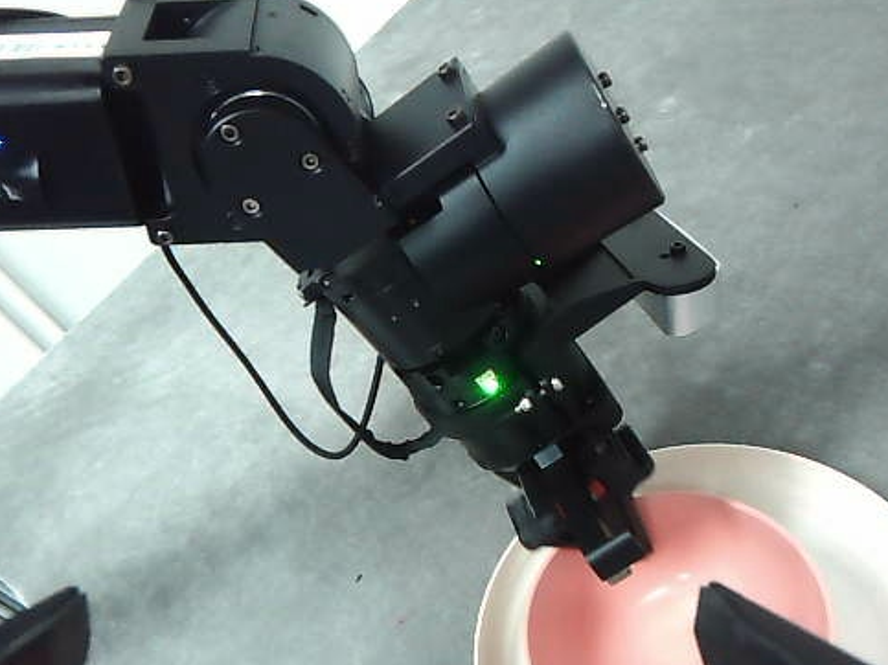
Please indicate whether the gripper jaws are to the right or left of the plate @ 872,528 in the image. -> left
To be horizontally centred in the wrist-camera photo, does the bowl @ 670,654 need to move right or left? -> left
Up or down in the image: which way must the bowl @ 670,654 move to reach the plate @ 872,528? -> up
